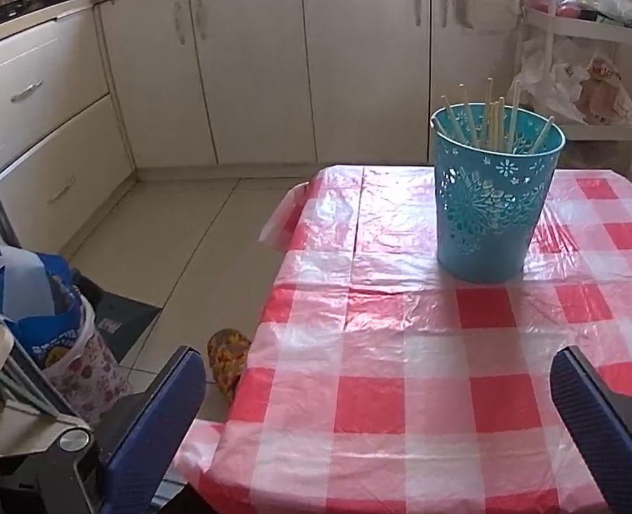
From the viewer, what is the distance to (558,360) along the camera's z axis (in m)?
0.101

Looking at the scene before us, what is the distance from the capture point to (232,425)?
32.4 centimetres

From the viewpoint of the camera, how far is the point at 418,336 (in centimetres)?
38.6

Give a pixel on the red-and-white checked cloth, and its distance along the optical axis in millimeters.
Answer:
[414,391], 339 millimeters

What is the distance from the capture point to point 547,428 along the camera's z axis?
0.936 feet

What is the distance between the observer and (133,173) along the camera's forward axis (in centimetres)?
158.9

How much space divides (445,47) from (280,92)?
1.752 ft

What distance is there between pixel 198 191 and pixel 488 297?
51.13 inches

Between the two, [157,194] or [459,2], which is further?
[157,194]

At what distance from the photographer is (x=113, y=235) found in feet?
4.495

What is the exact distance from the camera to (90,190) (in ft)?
4.384

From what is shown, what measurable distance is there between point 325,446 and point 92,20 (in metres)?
1.514

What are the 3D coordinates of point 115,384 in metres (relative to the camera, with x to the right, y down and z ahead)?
(-0.406, 0.256, 0.766)

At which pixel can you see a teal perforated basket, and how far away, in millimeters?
(492, 203), 359 millimeters

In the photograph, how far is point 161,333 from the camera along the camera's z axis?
1.016 m

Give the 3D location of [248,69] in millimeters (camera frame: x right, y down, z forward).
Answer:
(-227, -589, 1262)

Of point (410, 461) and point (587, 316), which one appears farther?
point (587, 316)

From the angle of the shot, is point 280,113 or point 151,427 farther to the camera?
point 280,113

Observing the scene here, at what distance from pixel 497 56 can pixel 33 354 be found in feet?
4.398
